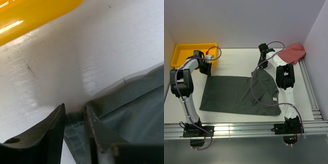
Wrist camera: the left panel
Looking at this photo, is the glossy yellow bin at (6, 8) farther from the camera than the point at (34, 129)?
Yep.
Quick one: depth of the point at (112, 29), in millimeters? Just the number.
144
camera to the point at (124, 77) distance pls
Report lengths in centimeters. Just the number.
16.1
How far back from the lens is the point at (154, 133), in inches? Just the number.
7.4
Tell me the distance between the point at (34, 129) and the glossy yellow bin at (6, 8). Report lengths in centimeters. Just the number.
8.9
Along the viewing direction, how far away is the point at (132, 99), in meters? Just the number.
0.169
